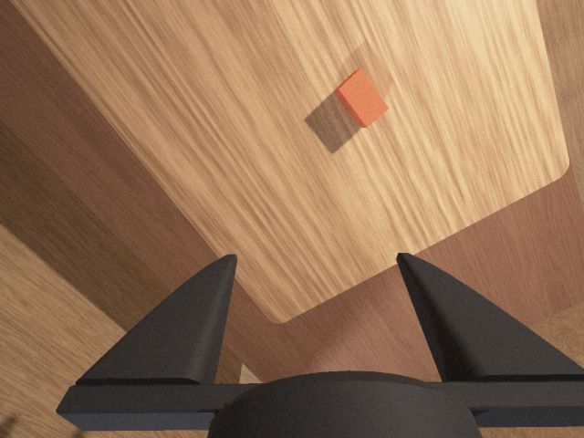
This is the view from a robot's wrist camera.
> Gripper aimed at the surface at [273, 121], within 2 centimetres?
no
> Would the gripper still be short of the block after advancing 30 centimetres in the direction it points?
no
> How far left/right must the TCP travel to sit in line with the block? In centimeters, please.
right: 5.7 centimetres
> With respect to the gripper, is the surface at [134, 145] located on the left or on the right?
left
